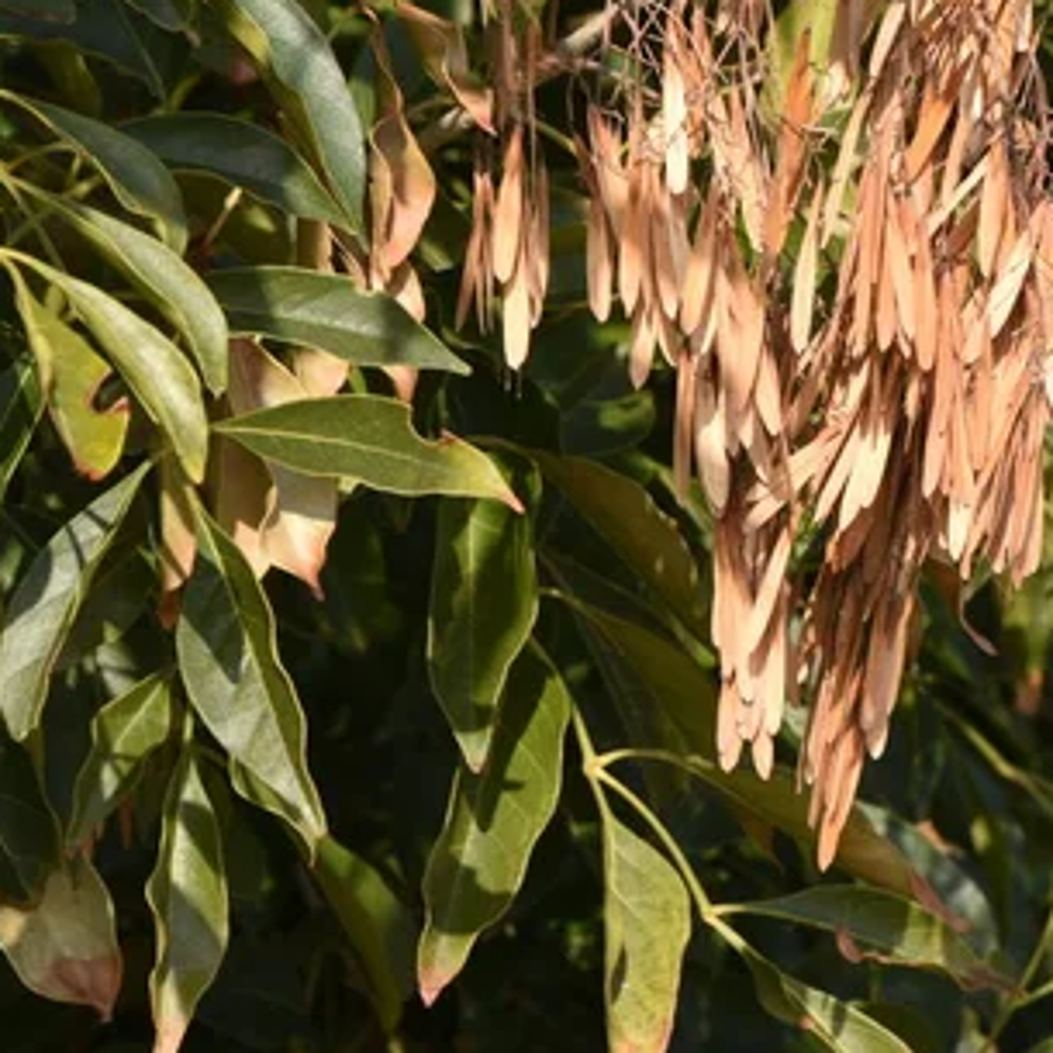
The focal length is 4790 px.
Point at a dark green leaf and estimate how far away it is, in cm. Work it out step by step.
Pixel: (367, 447)
Edge pixels: (222, 422), (519, 502)
Size in the image = √((519 - 222)² + (502 - 422)²) = 308 px
Real size ≈ 6.7 cm
Distance from the camera = focal length · real size / size in the image = 4790 · 6.7 / 308 = 104.2 cm
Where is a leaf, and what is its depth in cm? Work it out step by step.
Pixel: (491, 823)
Edge pixels: (426, 1002), (550, 668)
Size in the image = √((550 - 426)² + (1002 - 668)²) = 356 px
Real size ≈ 8.4 cm
Distance from the camera = focal length · real size / size in the image = 4790 · 8.4 / 356 = 113.0 cm
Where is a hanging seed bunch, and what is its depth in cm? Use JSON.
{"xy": [840, 229], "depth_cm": 108.3}
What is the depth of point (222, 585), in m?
1.07
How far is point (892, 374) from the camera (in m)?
1.01
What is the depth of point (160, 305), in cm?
105.5
